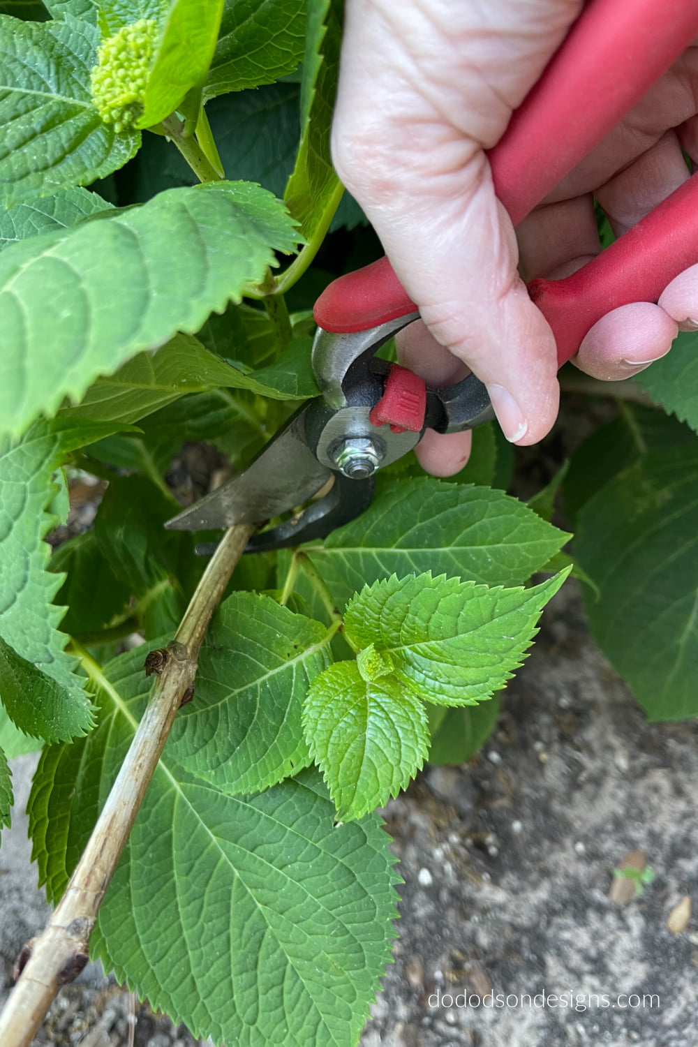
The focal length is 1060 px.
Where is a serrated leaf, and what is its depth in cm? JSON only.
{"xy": [437, 538], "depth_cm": 36.2}
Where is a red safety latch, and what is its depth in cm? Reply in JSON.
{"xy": [401, 402], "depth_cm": 31.7}
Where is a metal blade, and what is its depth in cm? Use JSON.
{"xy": [262, 485], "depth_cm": 36.1}
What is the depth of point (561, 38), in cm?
26.3
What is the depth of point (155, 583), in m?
0.409
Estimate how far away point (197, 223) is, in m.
0.252
